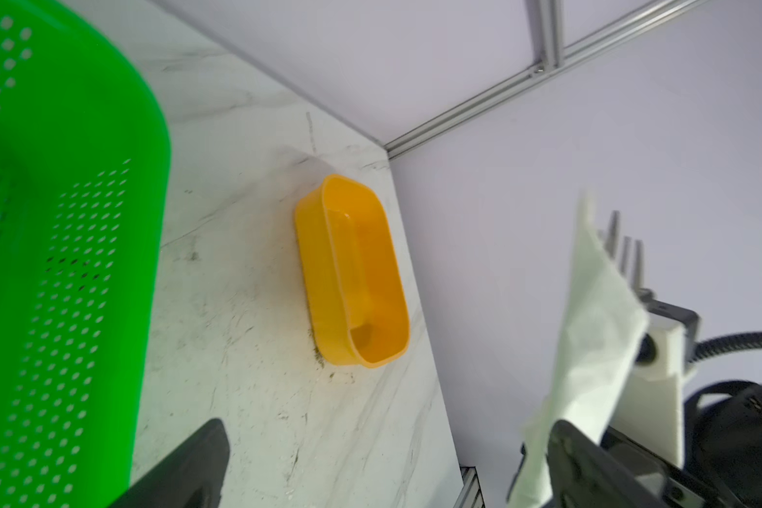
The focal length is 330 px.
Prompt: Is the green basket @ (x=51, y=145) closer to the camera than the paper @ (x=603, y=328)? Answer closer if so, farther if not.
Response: farther

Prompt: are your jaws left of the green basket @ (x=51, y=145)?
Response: nope

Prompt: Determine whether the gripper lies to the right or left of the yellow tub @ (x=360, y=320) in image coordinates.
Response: right

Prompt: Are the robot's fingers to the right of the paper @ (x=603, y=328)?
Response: nope

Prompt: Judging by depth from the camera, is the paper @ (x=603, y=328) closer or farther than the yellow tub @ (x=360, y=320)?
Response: closer

